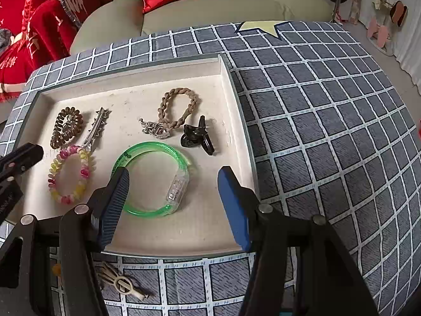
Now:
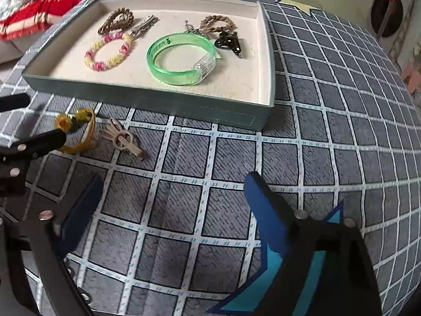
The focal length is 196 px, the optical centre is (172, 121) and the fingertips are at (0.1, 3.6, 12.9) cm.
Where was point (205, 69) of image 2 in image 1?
[180, 194]
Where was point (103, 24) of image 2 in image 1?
[53, 130]
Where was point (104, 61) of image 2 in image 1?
[70, 194]
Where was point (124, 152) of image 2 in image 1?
[128, 295]
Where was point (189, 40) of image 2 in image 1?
[152, 148]
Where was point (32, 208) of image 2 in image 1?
out of view
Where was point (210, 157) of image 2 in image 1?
[207, 284]
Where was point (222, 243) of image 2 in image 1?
out of view
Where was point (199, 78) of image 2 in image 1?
[175, 206]
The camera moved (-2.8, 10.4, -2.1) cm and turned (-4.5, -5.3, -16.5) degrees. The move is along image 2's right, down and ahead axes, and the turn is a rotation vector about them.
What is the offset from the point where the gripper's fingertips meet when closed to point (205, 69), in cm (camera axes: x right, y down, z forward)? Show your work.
Same point in image 1: (180, 194)
Lens distortion: small
With the camera's turn undone = (180, 194) rotated by (4.5, 5.3, 16.5) degrees = (179, 179)
Parallax in y = 179 - 69 = 110 px
Pixels from centre = 179 - 121 = 58 px
Depth = (focal length · move down - pixels from centre · move ahead) / parallax = (196 · 10.4 - 58 · (-2.1)) / 110 = (2038.4 - (-121.8)) / 110 = 2160.2 / 110 = 19.6 cm
Right of the camera ≈ 3.5 cm
Down from the camera ≈ -5.4 cm
From the fingertips = (right, down, depth) - fingertips = (3.5, -5.4, 19.6) - (0.1, 3.6, 12.9) = (3.4, -9.0, 6.7) cm
Would the fingertips close on that exact spot? no
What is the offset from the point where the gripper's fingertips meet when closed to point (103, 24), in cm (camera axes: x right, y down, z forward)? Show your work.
Same point in image 1: (53, 130)
Lens distortion: too large to triangulate
Depth ≈ 26.4 cm
Right of the camera ≈ -10.7 cm
Down from the camera ≈ -15.2 cm
From the fingertips = (right, down, depth) - fingertips = (-10.7, -15.2, 26.4) - (0.1, 3.6, 12.9) = (-10.8, -18.8, 13.5) cm
Would the fingertips close on that exact spot? no
